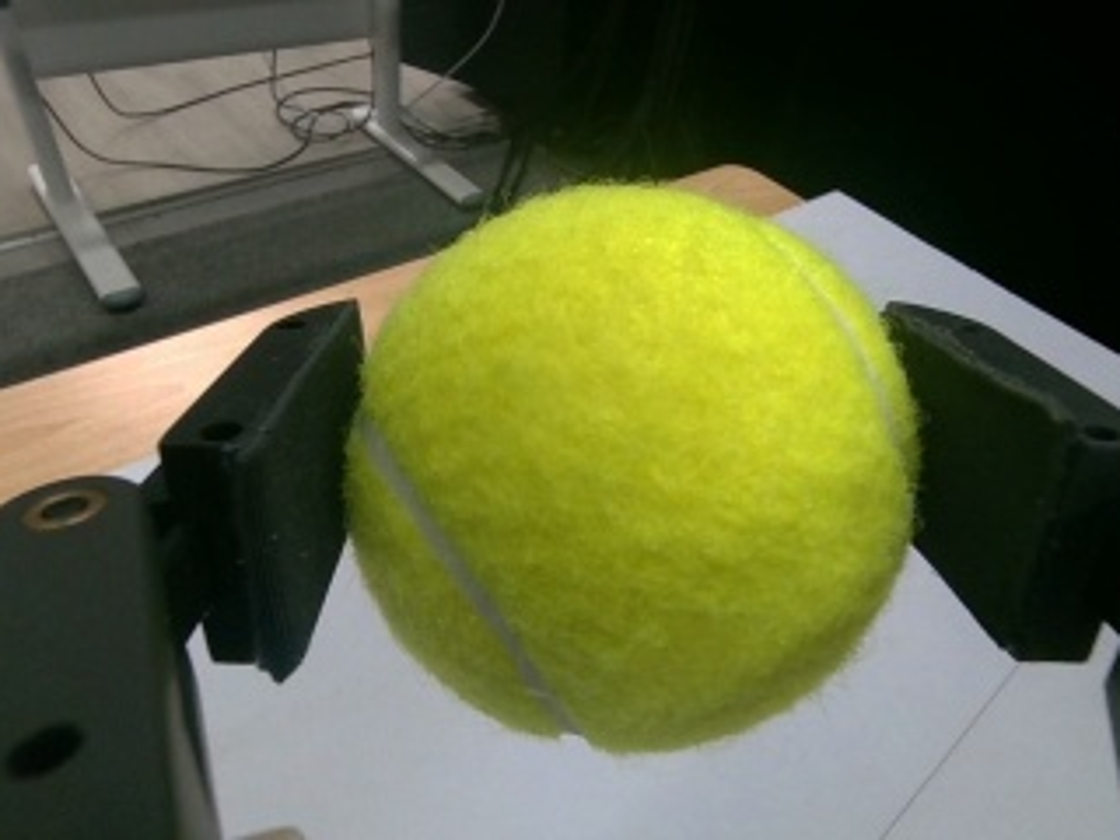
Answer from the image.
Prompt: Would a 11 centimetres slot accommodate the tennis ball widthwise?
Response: Yes

